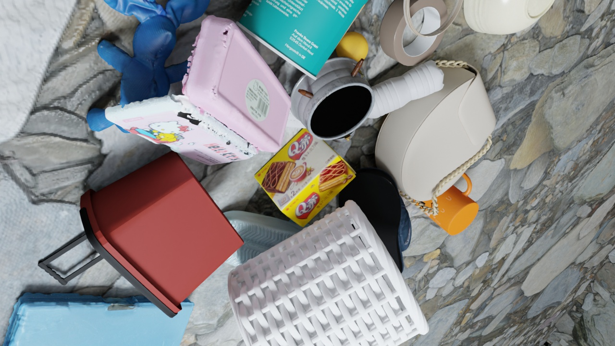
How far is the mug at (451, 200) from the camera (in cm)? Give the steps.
Edges: (430, 218), (470, 178)
True size ≈ 10.9 cm
Size in pixels = sqrt((470 - 430)^2 + (218 - 178)^2) = 57 px
Focal length ≈ 440 px
Distance from the camera = focal length * true size / size in pixels = 440 * 10.9 / 57 = 84.1 cm
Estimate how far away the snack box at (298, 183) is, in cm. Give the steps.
Edges: (275, 204), (332, 148)
True size ≈ 10.9 cm
Size in pixels = sqrt((332 - 275)^2 + (204 - 148)^2) = 80 px
Distance from the camera = focal length * true size / size in pixels = 440 * 10.9 / 80 = 60.0 cm
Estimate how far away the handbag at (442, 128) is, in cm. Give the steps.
Edges: (480, 75), (395, 181)
True size ≈ 22.1 cm
Size in pixels = sqrt((480 - 395)^2 + (181 - 75)^2) = 136 px
Distance from the camera = focal length * true size / size in pixels = 440 * 22.1 / 136 = 71.5 cm
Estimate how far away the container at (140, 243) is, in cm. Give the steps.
Edges: (182, 160), (63, 284)
True size ≈ 18.9 cm
Size in pixels = sqrt((182 - 63)^2 + (284 - 160)^2) = 172 px
Distance from the camera = focal length * true size / size in pixels = 440 * 18.9 / 172 = 48.3 cm
